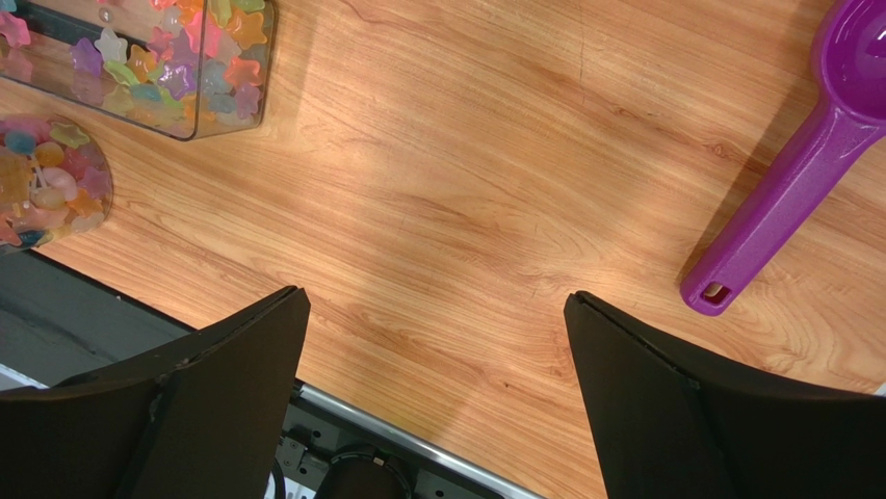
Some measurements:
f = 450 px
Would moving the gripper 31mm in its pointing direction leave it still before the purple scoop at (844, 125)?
yes
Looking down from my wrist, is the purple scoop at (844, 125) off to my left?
no
